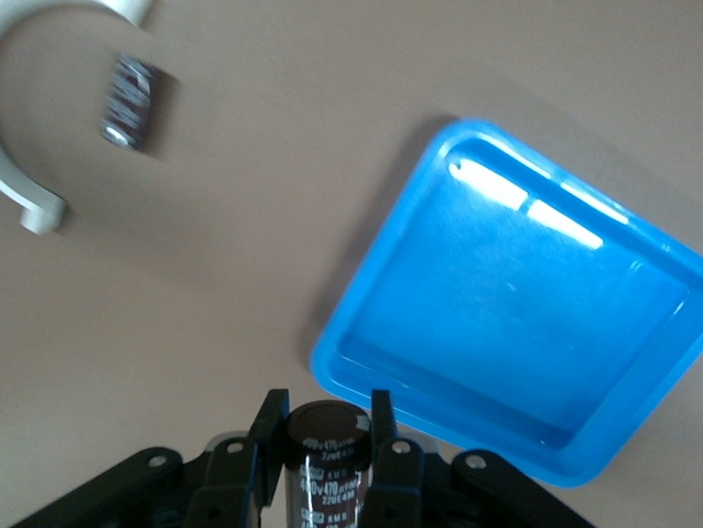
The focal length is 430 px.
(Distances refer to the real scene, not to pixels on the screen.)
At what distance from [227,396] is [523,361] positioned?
11.44 inches

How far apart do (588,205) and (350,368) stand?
24.7 centimetres

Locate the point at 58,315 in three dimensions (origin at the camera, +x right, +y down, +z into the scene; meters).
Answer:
(-0.257, 0.046, 0.373)

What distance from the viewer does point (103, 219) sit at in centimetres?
35.2

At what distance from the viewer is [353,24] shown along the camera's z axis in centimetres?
32.1

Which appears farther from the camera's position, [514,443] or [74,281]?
[514,443]

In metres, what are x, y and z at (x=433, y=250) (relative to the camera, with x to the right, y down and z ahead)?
(0.072, -0.011, 0.375)

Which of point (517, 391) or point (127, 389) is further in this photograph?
point (517, 391)

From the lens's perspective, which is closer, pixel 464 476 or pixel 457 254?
pixel 464 476

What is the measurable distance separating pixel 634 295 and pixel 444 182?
0.221m

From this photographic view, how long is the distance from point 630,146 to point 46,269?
0.509m

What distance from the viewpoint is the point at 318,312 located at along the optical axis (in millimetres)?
389

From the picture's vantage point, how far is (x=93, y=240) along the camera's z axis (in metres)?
0.356

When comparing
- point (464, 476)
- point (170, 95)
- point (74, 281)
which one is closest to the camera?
point (464, 476)

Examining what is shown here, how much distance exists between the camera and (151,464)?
0.107m

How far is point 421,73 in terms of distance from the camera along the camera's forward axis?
33.5 cm

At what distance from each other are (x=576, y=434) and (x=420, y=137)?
0.353 metres

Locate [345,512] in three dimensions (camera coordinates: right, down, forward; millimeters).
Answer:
(-2, 80, 135)

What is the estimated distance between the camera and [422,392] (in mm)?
418

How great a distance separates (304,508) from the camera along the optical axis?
0.444ft

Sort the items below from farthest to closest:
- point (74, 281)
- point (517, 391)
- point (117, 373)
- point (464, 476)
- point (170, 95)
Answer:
point (517, 391)
point (117, 373)
point (74, 281)
point (170, 95)
point (464, 476)

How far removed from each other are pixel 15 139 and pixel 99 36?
0.103 metres

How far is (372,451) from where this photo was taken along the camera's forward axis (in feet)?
0.416
